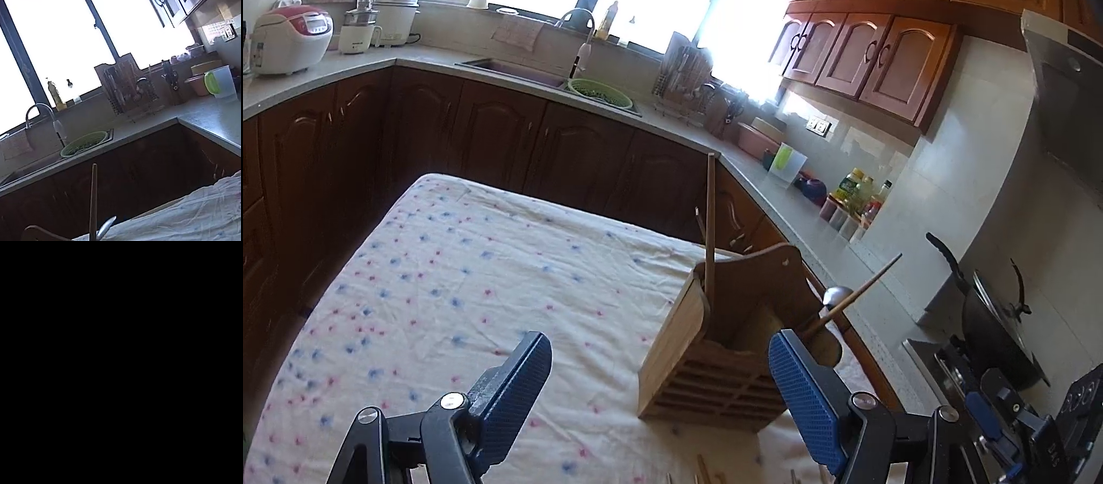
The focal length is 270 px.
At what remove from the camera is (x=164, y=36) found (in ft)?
6.437

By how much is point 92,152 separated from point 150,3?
3.879 feet

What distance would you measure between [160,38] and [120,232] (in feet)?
5.701

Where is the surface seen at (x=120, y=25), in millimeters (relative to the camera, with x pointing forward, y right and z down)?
(2006, 13, -753)

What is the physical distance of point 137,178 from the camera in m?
1.342

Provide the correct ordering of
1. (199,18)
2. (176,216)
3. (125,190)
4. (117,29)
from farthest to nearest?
(117,29), (199,18), (125,190), (176,216)

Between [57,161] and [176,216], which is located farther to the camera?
[57,161]

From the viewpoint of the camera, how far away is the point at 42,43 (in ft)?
6.581

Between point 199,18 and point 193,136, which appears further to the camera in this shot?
point 199,18

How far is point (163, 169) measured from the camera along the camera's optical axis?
1.336 metres

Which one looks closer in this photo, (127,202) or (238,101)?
(238,101)

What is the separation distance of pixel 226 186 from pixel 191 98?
123.5 centimetres

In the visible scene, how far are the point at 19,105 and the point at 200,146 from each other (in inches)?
59.98

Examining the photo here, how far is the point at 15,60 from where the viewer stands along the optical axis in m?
2.004

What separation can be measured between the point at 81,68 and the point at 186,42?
32.62 inches

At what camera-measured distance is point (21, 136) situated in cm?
185.2

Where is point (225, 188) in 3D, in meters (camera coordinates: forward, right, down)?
(0.533, 0.230, 0.137)

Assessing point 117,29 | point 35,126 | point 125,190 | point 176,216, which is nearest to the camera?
point 176,216

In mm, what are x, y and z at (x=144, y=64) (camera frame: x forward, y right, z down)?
(2007, 184, -433)

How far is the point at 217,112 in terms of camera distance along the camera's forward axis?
3.452ft

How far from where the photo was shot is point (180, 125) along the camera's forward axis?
1307 millimetres

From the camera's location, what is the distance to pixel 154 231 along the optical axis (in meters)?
0.486

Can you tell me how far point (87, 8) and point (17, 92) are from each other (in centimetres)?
87.6
